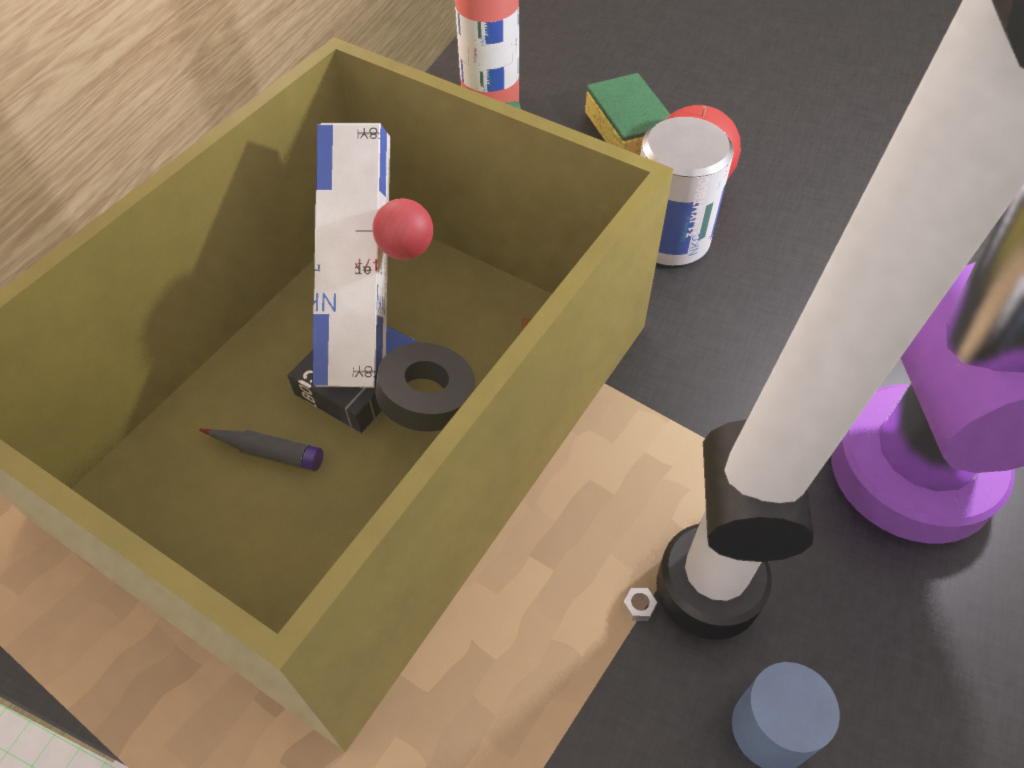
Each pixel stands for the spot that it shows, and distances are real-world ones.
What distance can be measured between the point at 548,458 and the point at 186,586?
0.964ft

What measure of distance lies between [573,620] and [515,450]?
124 millimetres

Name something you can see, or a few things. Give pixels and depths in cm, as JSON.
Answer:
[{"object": "can", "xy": [690, 184], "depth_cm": 66.5}, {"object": "box", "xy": [349, 255], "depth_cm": 60.1}]

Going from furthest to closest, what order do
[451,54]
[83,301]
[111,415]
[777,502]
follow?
1. [451,54]
2. [111,415]
3. [83,301]
4. [777,502]

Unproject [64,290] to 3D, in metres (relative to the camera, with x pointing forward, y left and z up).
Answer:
(0.535, 0.288, 0.060)

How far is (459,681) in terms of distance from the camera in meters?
0.536

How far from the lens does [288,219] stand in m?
0.696

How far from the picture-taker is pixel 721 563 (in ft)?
1.605

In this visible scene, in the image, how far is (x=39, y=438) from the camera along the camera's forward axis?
571 millimetres

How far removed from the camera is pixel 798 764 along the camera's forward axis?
494 mm

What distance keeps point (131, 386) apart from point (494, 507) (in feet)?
0.965

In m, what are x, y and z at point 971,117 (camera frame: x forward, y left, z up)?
(0.237, -0.131, 0.076)

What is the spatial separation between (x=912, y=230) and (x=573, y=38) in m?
0.770

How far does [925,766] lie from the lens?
0.504m

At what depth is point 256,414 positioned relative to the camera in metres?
0.655

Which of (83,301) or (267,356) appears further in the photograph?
(267,356)

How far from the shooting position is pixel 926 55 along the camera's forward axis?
92.9 centimetres

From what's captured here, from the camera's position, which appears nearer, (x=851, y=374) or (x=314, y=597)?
(x=851, y=374)
